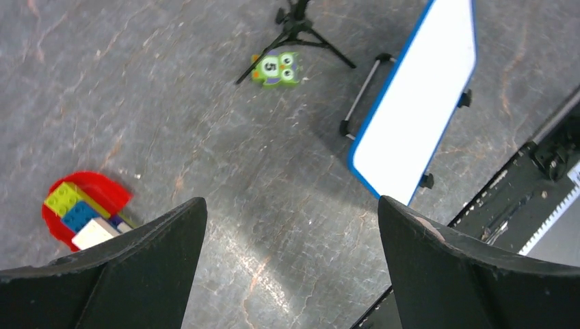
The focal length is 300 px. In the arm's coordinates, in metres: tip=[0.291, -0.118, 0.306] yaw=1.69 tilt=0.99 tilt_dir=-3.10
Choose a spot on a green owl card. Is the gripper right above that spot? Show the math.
Green owl card: at (275, 68)
Spot straight below the gripper: (269, 199)
Gap right in the picture: about 0.009 m
Gap up in the picture: about 0.192 m
Picture right, in the arm's axes = (cos(yaw), sin(yaw)) = (cos(1.69), sin(1.69)) = (-0.119, 0.993)
Picture up, in the arm's axes = (-sin(yaw), cos(yaw)) = (-0.993, -0.119)
Move = gap right * picture right + gap up * picture up = 0.009 * (-0.119, 0.993) + 0.192 * (-0.993, -0.119) = (-0.192, -0.014) m
Goal = tip + move = (0.291, -0.118) + (-0.192, -0.014) = (0.099, -0.132) m
Distance to move = sqrt((-0.192)^2 + (-0.014)^2) = 0.193 m
Lined up (within 0.02 m)? 0.193 >= 0.02, so no
